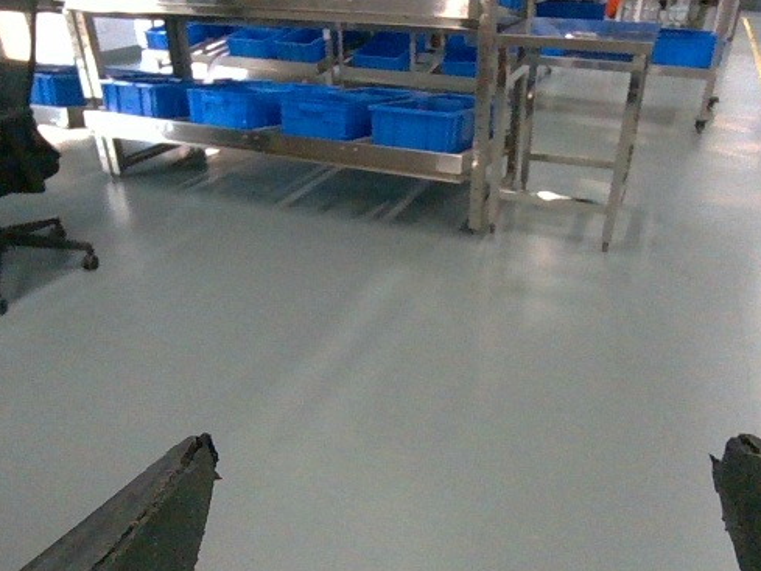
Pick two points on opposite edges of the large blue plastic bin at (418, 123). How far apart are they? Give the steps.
True span ≈ 39.6 cm
Opposite edges: (372, 123), (473, 123)
Span in pixels = 473 − 372 = 101 px
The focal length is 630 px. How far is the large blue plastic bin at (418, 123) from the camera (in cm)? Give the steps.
Distance from the camera = focal length × true span ÷ span in pixels = 630 × 39.6 ÷ 101 = 247.0 cm
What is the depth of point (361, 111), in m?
2.60
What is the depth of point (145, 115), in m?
2.82
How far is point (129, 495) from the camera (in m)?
0.08
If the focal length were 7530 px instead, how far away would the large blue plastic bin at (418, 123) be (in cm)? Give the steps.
Distance from the camera = focal length × true span ÷ span in pixels = 7530 × 39.6 ÷ 101 = 2952.4 cm
